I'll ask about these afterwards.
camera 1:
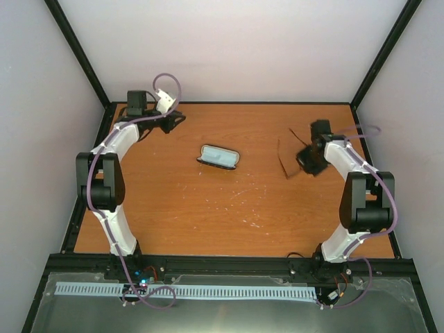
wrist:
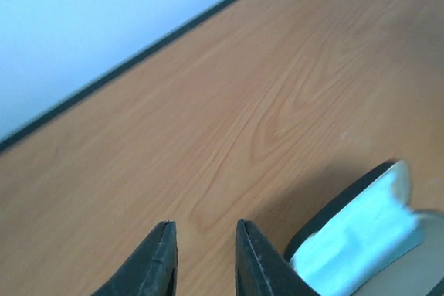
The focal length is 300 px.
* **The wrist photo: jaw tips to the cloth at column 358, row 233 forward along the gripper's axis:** 13.4 cm.
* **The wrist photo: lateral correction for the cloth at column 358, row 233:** Right.
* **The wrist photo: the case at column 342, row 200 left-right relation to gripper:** Right.
